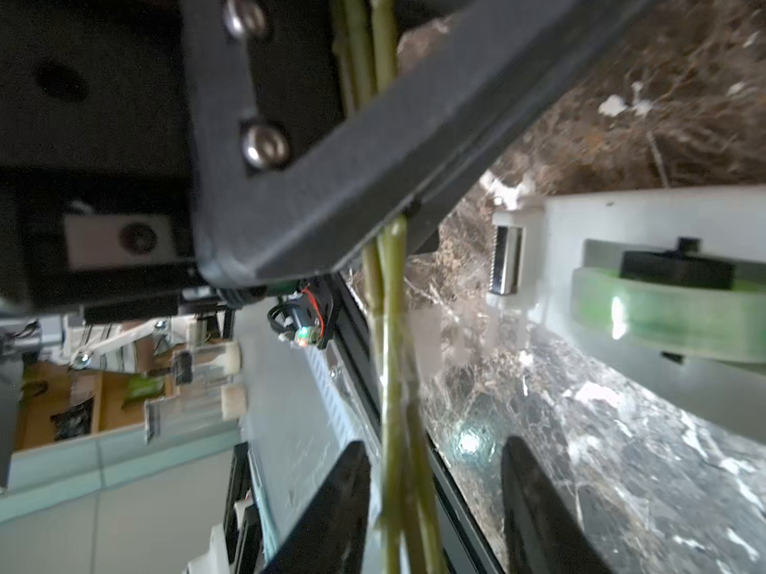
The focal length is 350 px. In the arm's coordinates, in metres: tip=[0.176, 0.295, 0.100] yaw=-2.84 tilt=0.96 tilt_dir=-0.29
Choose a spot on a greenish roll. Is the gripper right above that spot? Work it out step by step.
Greenish roll: at (740, 325)
Spot straight below the gripper: (600, 384)
Offset right in the picture ~ 0.057 m
Offset up in the picture ~ 0.037 m
Picture right, in the arm's axes = (cos(yaw), sin(yaw)) = (cos(-2.84), sin(-2.84)) = (-0.955, -0.297)
Picture up, in the arm's axes = (-sin(yaw), cos(yaw)) = (0.297, -0.955)
Move = offset right * picture right + offset up * picture up = 0.057 * (-0.955, -0.297) + 0.037 * (0.297, -0.955) = (-0.043, -0.052) m
Target = tip + move = (0.176, 0.295) + (-0.043, -0.052) = (0.133, 0.243) m
Length of the move = sqrt((-0.043)**2 + (-0.052)**2) = 0.067 m
Lined up (within 0.02 m)? 0.067 >= 0.02, so no
